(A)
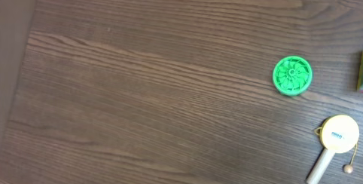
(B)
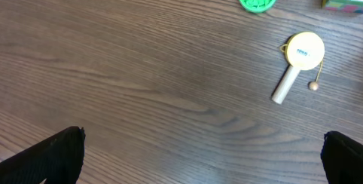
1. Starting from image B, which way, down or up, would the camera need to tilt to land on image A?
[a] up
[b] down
[a]
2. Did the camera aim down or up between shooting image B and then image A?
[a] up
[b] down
[a]
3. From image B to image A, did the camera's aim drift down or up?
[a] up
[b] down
[a]
